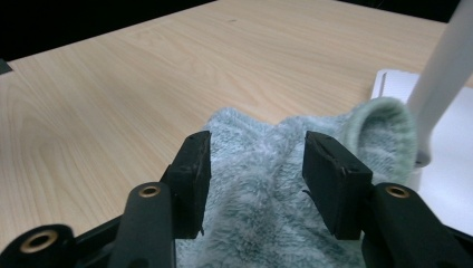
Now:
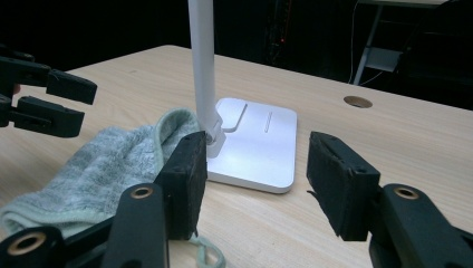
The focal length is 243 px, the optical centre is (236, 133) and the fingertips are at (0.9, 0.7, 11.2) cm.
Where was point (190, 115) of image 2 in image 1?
[399, 115]
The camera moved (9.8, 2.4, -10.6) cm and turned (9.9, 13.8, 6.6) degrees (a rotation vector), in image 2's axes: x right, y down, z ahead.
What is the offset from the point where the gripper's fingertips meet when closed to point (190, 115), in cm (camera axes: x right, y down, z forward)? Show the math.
Match in image 1: (399, 115)
Lens distortion: small
With the camera's turn undone = (399, 115) rotated by (-9.9, -13.8, -6.6) degrees = (324, 144)
Shift in x = 324 − 190 = 134 px
Pixels from centre = 324 − 236 = 88 px
Depth = (focal length × move right − pixels from centre × move ahead) ÷ shift = (243 × 9.8 − 88 × (-10.6)) ÷ 134 = (2381.4 − (-932.8)) ÷ 134 = 3314.2 ÷ 134 = 24.7 cm
Right of the camera = (x − centre x) × depth ÷ focal length = (190 − 236) × 24.7 ÷ 243 = -4.7 cm
Down from the camera = (y − centre y) × depth ÷ focal length = (115 − 133) × 24.7 ÷ 243 = -1.8 cm
Offset = (right, down, depth) − fingertips = (-4.7, -1.8, 24.7) − (0.9, 0.7, 11.2) = (-5.6, -2.5, 13.5) cm
Between the fingers? no
